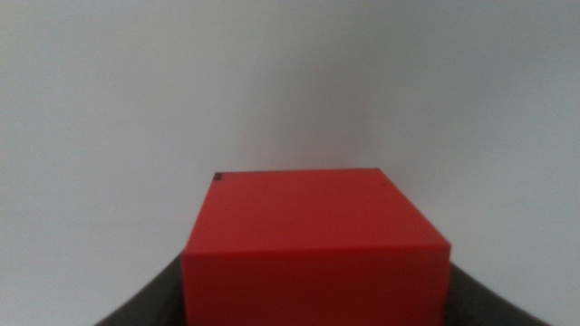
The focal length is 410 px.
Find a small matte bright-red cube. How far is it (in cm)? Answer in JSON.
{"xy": [317, 252], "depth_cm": 8.0}
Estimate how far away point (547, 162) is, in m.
0.160
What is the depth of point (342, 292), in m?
0.082
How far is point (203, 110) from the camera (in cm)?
14.8
